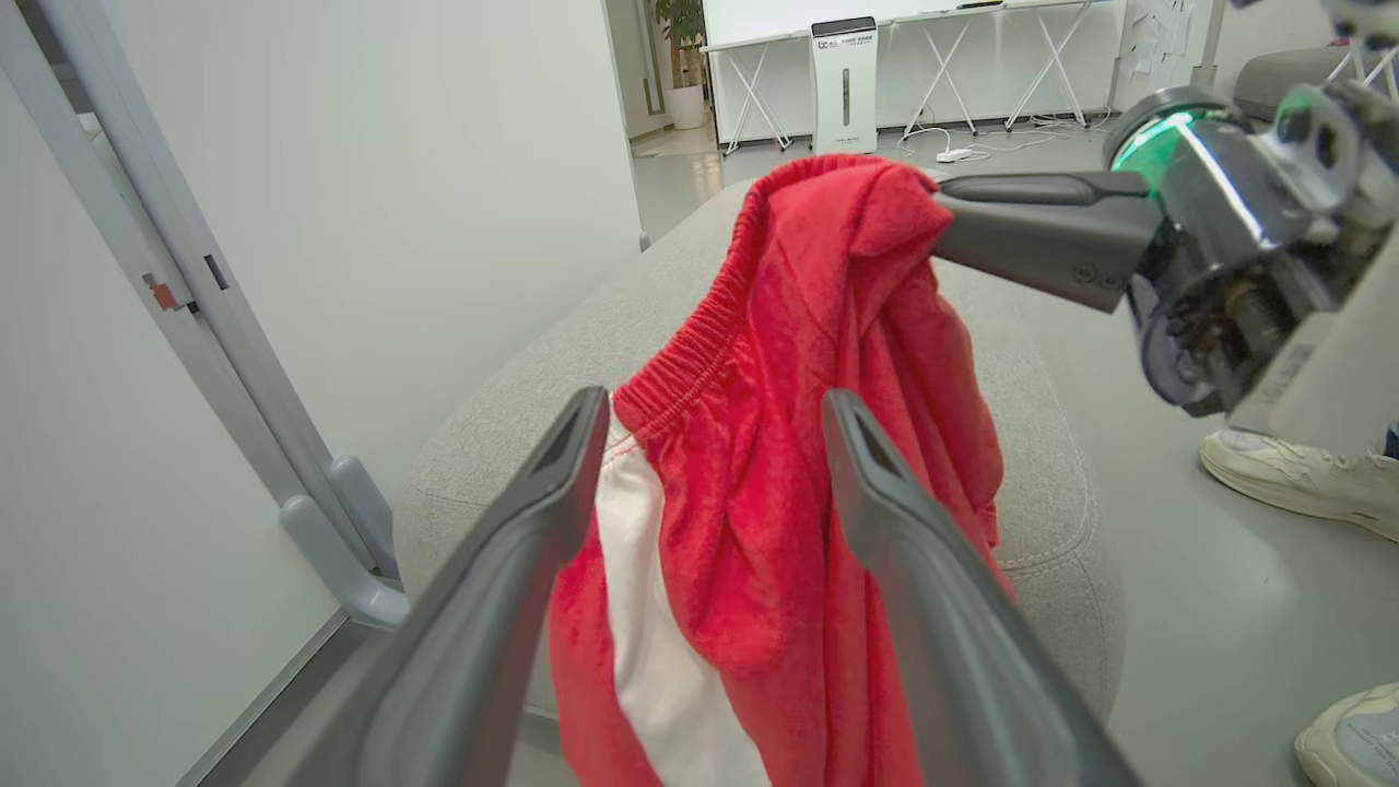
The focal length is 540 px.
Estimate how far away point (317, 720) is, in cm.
59.4
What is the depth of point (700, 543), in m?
0.147
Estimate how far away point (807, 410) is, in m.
0.144
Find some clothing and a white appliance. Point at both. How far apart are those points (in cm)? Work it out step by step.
Clothing: at (721, 648), depth: about 14.3 cm
White appliance: at (843, 39), depth: about 269.1 cm
Difference across the image: about 195.0 cm
Depth difference = 269.1 - 14.3 = 254.8 cm
Total distance = sqrt(difference across the image^2 + depth difference^2) = sqrt(195.0^2 + 254.8^2) = 320.9 cm
